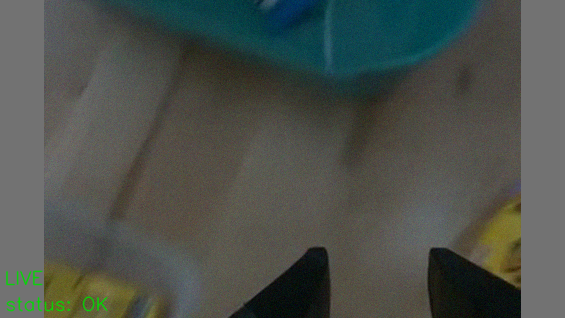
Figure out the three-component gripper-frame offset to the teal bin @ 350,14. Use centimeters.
0.5 to the left, 5.9 up and 15.7 forward
